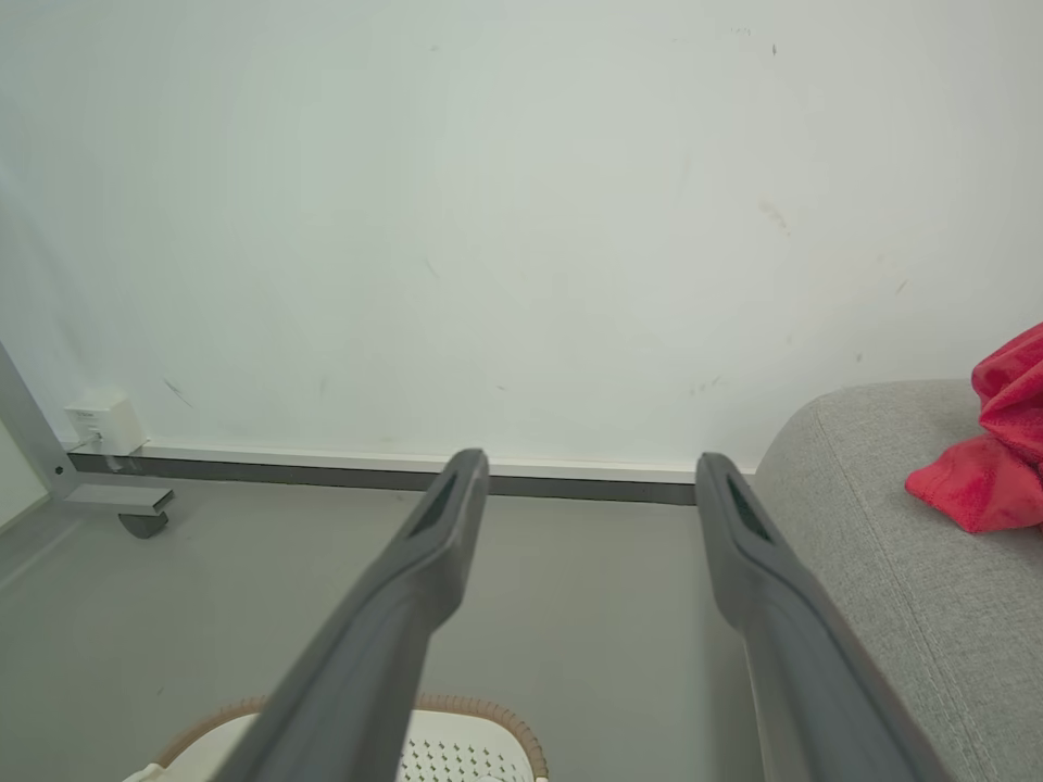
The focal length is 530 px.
> narrower than 2 inches, the small white box? Return a boolean.
False
